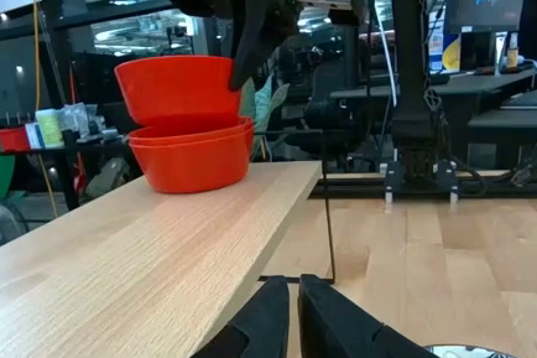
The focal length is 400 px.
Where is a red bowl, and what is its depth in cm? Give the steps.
Position in the image: (175, 86)
Opposite edges: (178, 56), (178, 125)
Apparent size = 125 − 56 = 69 px
True size ≈ 5.8 cm
Distance = focal length × true size ÷ apparent size = 400 × 5.8 ÷ 69 = 33.6 cm
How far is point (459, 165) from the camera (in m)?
0.69
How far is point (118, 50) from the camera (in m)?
3.51
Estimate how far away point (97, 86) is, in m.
3.56
